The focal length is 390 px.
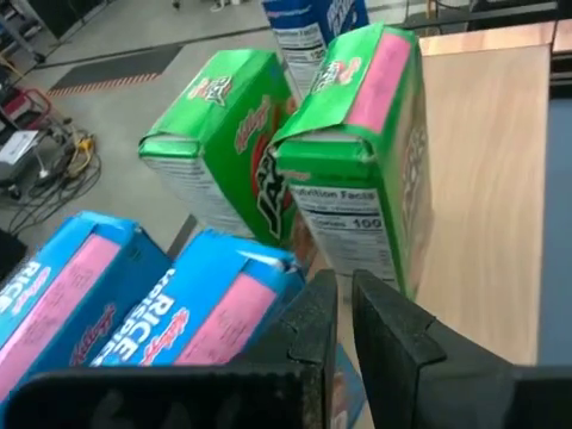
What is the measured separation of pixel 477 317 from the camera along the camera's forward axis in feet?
0.636

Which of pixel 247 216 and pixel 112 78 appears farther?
pixel 112 78

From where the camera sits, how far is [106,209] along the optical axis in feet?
7.278

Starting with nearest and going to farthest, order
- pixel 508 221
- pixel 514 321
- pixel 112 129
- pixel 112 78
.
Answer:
1. pixel 514 321
2. pixel 508 221
3. pixel 112 129
4. pixel 112 78

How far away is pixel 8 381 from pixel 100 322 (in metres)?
0.028

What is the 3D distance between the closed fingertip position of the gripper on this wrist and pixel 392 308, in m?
0.032

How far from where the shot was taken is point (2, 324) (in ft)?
0.409

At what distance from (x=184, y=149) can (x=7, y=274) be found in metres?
2.475

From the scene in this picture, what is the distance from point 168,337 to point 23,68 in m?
5.579

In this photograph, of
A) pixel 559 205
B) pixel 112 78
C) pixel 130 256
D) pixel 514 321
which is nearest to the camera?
pixel 130 256

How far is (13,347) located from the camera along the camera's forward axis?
11.8 cm

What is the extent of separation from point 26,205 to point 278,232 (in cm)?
288.2

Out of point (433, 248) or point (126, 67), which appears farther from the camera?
point (126, 67)

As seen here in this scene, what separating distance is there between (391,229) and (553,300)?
10.43 inches

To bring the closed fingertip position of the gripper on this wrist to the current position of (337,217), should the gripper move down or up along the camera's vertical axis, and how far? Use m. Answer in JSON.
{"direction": "up", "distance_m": 0.019}

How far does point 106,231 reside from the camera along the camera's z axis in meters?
0.139

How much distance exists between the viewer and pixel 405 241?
0.170 metres

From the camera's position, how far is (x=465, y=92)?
30.2cm

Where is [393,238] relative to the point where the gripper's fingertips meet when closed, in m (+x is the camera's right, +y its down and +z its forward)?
(0.027, -0.010, 0.045)

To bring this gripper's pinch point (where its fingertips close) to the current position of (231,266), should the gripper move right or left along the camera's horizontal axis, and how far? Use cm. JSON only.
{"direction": "left", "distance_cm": 3.1}

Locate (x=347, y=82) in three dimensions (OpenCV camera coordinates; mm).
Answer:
(22, -47, 138)

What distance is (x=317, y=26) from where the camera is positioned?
243 mm

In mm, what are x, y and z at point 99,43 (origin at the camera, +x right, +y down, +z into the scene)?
(-2000, -1839, 4259)

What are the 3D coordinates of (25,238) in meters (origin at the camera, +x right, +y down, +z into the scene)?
(-1.509, 0.143, 2.312)

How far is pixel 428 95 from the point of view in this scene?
0.315 metres

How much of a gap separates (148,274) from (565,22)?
67.0 cm

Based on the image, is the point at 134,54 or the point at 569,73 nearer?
the point at 569,73
